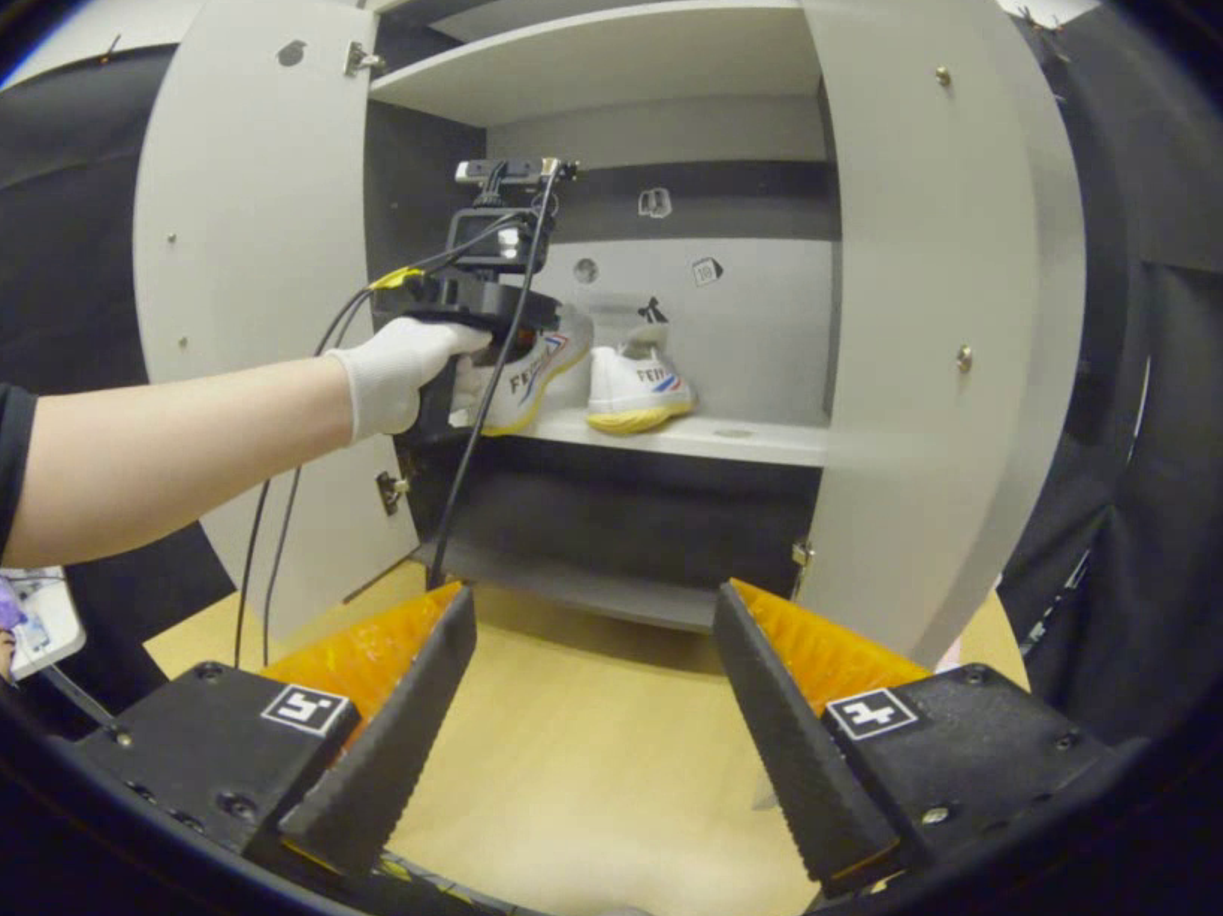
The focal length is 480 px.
How wide is the white shoe @ column 639, row 392, so I know how far to open the claw? Use cm. Round it. -> 8 cm
Camera-to-white shoe @ column 639, row 392 range? Use cm. Round it. -> 38 cm
